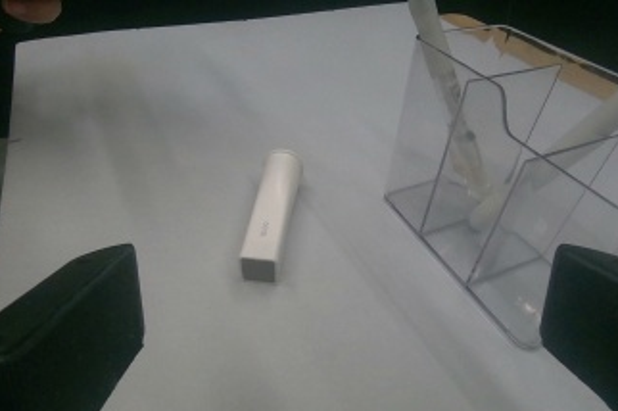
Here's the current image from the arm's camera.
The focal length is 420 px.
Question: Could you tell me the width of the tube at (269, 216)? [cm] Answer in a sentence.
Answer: The real width of the tube at (269, 216) is roughly 2 cm.

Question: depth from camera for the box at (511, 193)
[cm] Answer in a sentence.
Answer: Measured from the camera, the box at (511, 193) is 17 cm away.

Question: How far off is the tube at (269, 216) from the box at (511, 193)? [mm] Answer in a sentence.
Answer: A straight line from the box at (511, 193) to the tube at (269, 216) would be 116 mm long.

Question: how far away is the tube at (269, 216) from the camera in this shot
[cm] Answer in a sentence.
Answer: Relative to the camera, the tube at (269, 216) sits at a depth of 22 cm.

